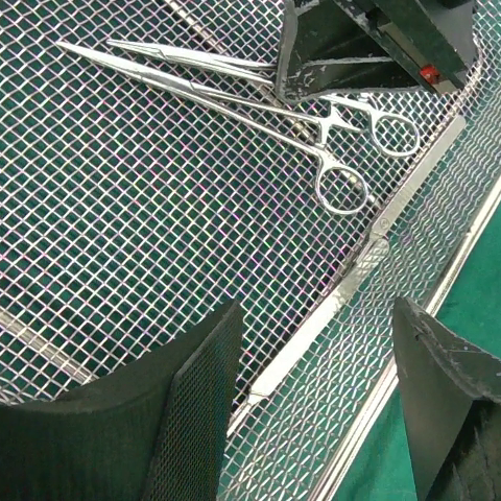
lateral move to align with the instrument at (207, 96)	left 5.5 cm
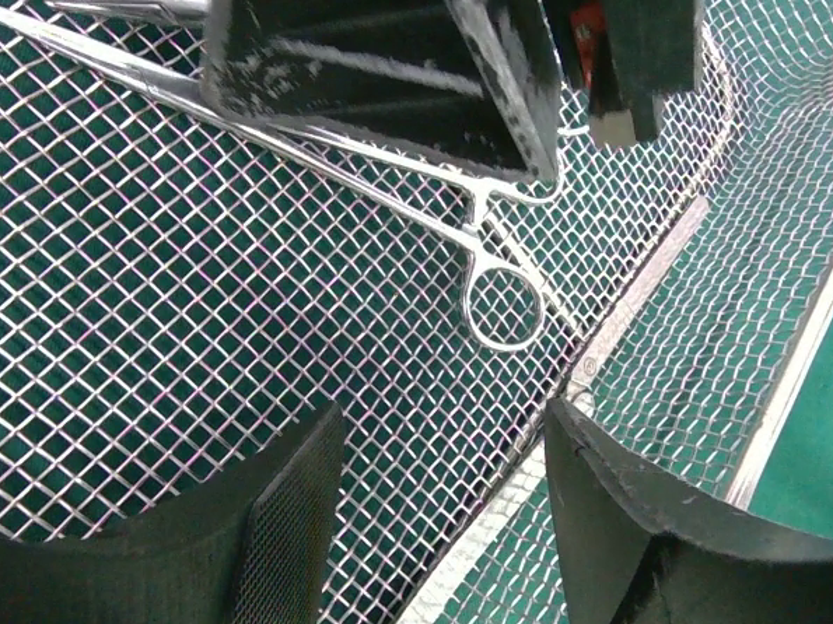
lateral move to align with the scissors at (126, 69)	left 7.5 cm
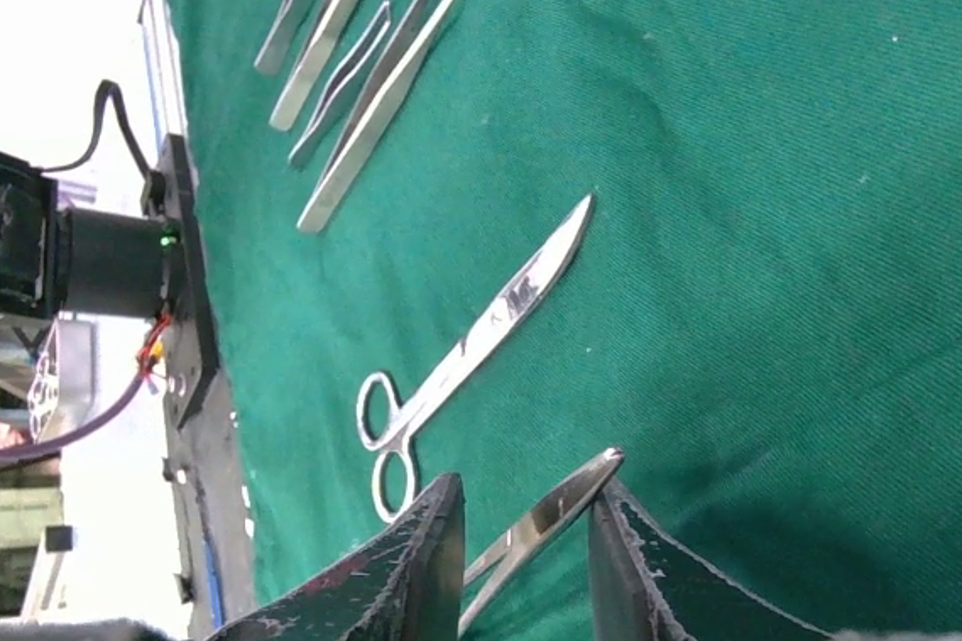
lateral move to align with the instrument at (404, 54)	left 4.2 cm
